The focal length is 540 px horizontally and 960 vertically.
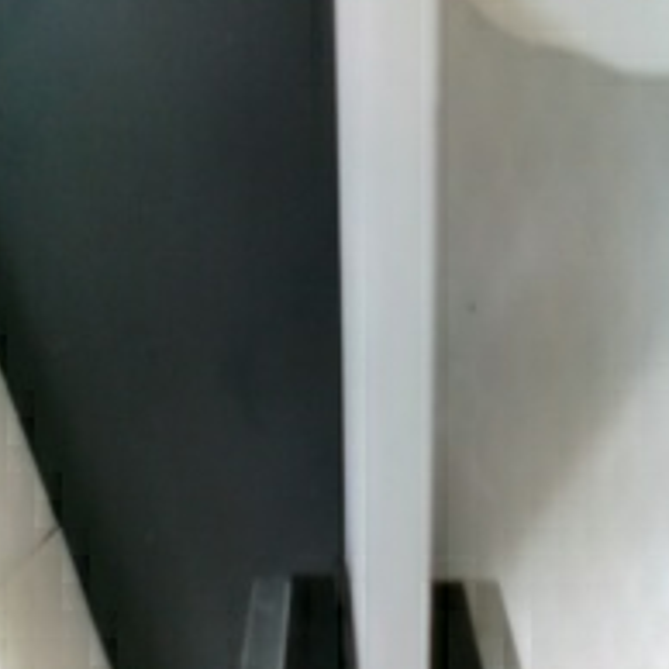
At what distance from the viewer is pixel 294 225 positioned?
138mm

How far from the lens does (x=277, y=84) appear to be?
0.440 feet

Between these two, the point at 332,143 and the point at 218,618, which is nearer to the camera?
the point at 332,143

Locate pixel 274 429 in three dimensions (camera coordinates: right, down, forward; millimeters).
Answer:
(-16, 14, 145)

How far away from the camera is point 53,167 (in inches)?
5.77

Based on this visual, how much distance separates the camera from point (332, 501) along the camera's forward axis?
5.69 inches

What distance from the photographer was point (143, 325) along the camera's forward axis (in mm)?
148

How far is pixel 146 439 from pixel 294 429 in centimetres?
4.2

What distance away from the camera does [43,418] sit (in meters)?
0.157

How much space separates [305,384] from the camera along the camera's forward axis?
142 millimetres

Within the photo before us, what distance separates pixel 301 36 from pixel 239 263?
0.118 ft

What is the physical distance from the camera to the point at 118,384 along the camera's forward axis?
0.152m

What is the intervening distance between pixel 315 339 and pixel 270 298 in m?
0.013

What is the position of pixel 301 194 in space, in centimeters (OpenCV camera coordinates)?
(-0.8, -2.0, 13.6)

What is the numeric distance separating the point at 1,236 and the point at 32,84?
0.085 ft

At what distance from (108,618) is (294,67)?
10.5 centimetres

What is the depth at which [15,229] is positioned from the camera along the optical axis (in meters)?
0.151

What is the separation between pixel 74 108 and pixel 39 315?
3.4cm

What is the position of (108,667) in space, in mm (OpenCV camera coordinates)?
(-66, 55, 162)
